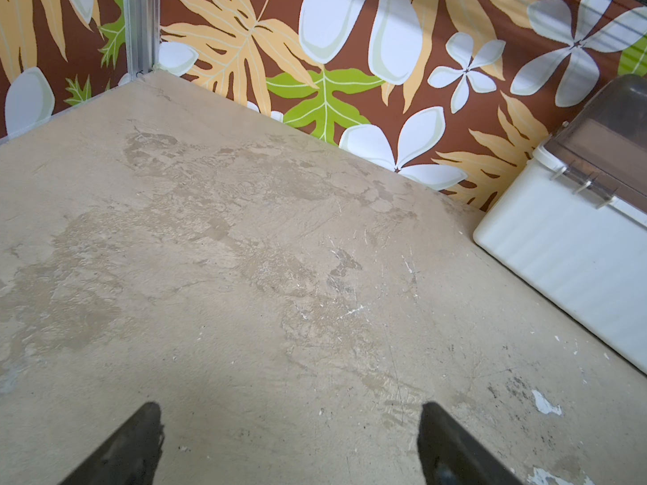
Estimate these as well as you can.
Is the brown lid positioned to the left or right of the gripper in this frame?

right

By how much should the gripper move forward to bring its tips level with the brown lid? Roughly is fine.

25 centimeters

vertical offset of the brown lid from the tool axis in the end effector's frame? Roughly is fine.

5 centimeters up

